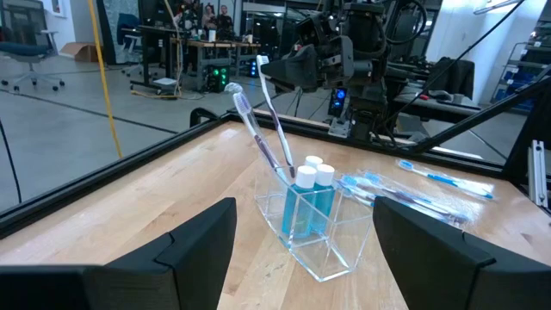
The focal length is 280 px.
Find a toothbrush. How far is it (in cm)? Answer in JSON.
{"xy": [406, 164], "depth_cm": 64.0}
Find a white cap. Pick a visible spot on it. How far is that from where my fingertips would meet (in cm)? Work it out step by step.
Where the fingertips would meet: pixel (303, 206), depth ≈ 11.0 cm
White cap: pixel (305, 180), depth ≈ 32.7 cm
Forward = object depth − fingertip depth = 32.7 − 11.0 = 21.7 cm
Right of the fingertips ≈ 2.2 cm
Down from the fingertips ≈ 0.7 cm
Total distance = √(forward² + right² + down²) = √(21.7² + 2.2² + 0.7²) = 21.8 cm
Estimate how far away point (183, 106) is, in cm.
330.1
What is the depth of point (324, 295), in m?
0.275
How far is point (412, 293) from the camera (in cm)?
7.9
